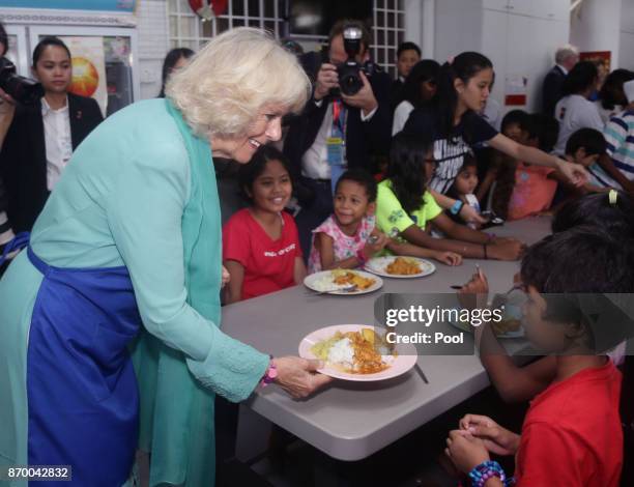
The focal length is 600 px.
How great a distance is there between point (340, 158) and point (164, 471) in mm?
1736

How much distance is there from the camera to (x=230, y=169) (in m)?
2.76

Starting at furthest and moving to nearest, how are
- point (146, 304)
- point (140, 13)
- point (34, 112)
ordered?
1. point (140, 13)
2. point (34, 112)
3. point (146, 304)

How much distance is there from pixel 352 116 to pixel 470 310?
143 centimetres

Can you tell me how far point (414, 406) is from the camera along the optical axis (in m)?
1.14

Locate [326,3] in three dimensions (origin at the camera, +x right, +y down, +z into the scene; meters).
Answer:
(0.07, -1.78, 4.45)

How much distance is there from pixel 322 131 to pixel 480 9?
10.2ft

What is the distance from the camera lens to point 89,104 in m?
2.95

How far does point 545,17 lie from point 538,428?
596 cm

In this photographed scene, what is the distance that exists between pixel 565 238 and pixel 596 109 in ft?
14.0

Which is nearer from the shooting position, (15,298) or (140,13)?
(15,298)

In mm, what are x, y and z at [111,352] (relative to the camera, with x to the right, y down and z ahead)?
(-408, 217, 1190)

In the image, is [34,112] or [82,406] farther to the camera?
[34,112]

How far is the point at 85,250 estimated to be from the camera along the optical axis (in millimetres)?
1113

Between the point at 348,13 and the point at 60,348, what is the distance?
13.3ft

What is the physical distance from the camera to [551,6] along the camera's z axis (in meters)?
6.11

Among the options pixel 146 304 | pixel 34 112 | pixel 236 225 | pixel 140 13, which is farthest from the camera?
pixel 140 13

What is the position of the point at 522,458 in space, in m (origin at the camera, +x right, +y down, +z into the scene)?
(0.35, 0.37, 1.03)

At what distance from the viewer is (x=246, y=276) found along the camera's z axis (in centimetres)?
215

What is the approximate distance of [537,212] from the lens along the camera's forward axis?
10.0 feet

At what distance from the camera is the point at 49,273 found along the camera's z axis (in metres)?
1.13

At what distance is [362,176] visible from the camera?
2.32 m
